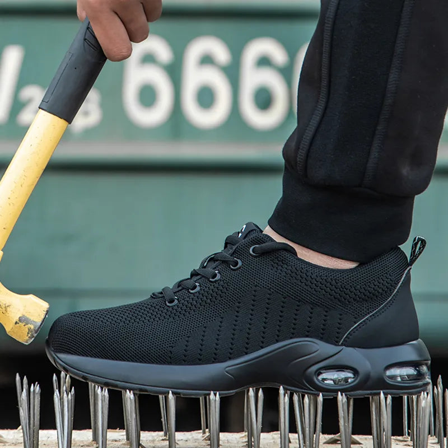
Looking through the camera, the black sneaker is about seventy-five centimetres away.
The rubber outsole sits seventy-four centimetres from the camera.
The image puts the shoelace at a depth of seventy-seven centimetres.
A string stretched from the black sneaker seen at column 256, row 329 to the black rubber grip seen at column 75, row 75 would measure twenty-four centimetres.
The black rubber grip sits seventy-six centimetres from the camera.
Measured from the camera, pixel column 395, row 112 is seventy centimetres away.
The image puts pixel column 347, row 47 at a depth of seventy centimetres.
